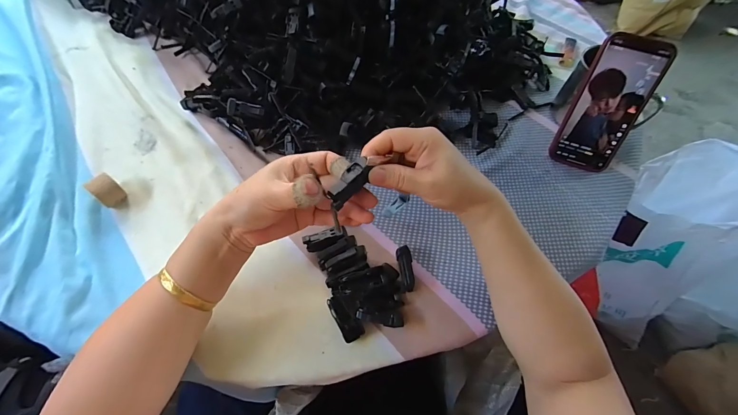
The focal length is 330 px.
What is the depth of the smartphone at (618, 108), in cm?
41.0
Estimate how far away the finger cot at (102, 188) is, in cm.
36.5
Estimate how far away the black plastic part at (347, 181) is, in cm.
26.4
